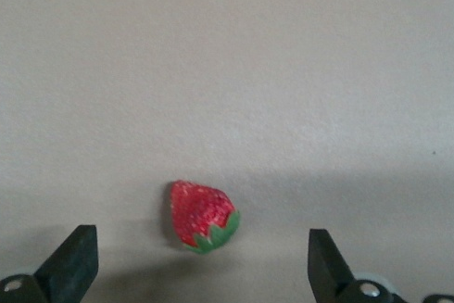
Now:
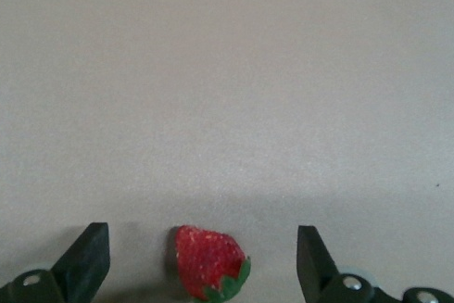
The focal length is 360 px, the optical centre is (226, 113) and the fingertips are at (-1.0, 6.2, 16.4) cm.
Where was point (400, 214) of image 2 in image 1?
[394, 179]
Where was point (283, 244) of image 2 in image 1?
[275, 201]
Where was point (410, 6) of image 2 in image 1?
out of view
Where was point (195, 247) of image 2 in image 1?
[187, 199]
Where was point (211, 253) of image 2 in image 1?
[202, 205]
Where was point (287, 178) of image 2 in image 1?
[281, 140]
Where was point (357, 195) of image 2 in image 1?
[350, 159]
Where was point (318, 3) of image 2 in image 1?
out of view
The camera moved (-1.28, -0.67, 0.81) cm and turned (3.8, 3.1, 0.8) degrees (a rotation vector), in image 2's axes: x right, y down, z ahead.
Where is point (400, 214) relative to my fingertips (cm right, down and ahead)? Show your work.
Match in image 1: (394, 179)
Lens distortion: small
Corrected for the turn = (394, 179) rotated by (-3.8, -3.1, -0.8) degrees = (374, 200)
Parallax in x = 374 − 400 = -26 px
Pixels from centre = 374 − 226 = 148 px
Depth = (focal length × move right − pixels from centre × move ahead) ÷ parallax = (360 × (-1.28) − 148 × 0.81) ÷ (-26) = (-460.8 − 119.88) ÷ (-26) = -580.68 ÷ (-26) = 22.3 cm
Right of the camera = (x − centre x) × depth ÷ focal length = (400 − 226) × 22.3 ÷ 360 = 10.8 cm
Down from the camera = (y − centre y) × depth ÷ focal length = (214 − 113) × 22.3 ÷ 360 = 6.3 cm
Offset = (right, down, depth) − fingertips = (10.8, 6.3, 22.3) − (-1.0, 6.2, 16.4) = (11.8, 0.1, 5.9) cm
Between the fingers? no
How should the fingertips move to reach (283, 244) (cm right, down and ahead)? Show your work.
Match in image 1: (275, 201)
Lens distortion: small
Corrected for the turn = (275, 201) rotated by (-3.8, -3.1, -0.8) degrees = (257, 226)
Parallax in x = 257 − 283 = -26 px
Pixels from centre = 257 − 226 = 31 px
Depth = (focal length × move right − pixels from centre × move ahead) ÷ parallax = (360 × (-1.28) − 31 × 0.81) ÷ (-26) = (-460.8 − 25.11) ÷ (-26) = -485.91 ÷ (-26) = 18.7 cm
Right of the camera = (x − centre x) × depth ÷ focal length = (283 − 226) × 18.7 ÷ 360 = 3.0 cm
Down from the camera = (y − centre y) × depth ÷ focal length = (244 − 113) × 18.7 ÷ 360 = 6.8 cm
Offset = (right, down, depth) − fingertips = (3.0, 6.8, 18.7) − (-1.0, 6.2, 16.4) = (4.0, 0.6, 2.3) cm
Between the fingers? no
